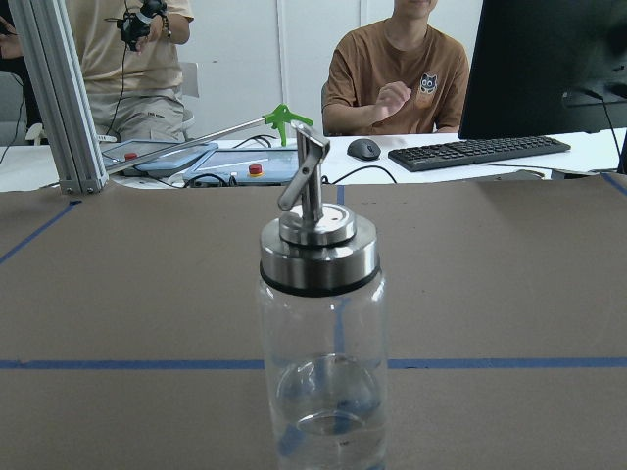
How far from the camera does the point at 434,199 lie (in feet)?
2.14

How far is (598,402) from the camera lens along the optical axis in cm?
31.3

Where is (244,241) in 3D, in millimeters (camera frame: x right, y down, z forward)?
(-86, 10, 552)

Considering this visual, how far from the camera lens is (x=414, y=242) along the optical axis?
0.54 metres

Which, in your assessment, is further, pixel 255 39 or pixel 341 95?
pixel 255 39

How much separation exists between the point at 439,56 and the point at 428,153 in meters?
0.59

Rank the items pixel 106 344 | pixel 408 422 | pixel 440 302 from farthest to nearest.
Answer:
pixel 440 302 → pixel 106 344 → pixel 408 422

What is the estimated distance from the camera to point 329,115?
4.863ft

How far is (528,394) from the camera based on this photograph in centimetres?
32.3

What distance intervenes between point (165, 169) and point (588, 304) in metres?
0.92

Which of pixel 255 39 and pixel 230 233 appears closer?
pixel 230 233

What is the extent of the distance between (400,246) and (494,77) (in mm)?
395

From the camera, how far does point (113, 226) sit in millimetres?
606

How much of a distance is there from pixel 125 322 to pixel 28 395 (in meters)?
0.10

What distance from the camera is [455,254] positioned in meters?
0.51

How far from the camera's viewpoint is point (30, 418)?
318mm

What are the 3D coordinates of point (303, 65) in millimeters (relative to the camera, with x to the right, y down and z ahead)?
(-63, -918, 2468)

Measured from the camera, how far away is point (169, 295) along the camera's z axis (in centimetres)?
45.4

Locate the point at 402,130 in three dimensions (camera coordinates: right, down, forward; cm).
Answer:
(30.6, -36.0, 158.5)

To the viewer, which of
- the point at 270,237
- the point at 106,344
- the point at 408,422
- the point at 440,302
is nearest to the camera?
the point at 270,237

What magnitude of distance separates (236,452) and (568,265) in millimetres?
383

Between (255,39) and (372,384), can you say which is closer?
(372,384)

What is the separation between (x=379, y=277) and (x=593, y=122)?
82.0cm
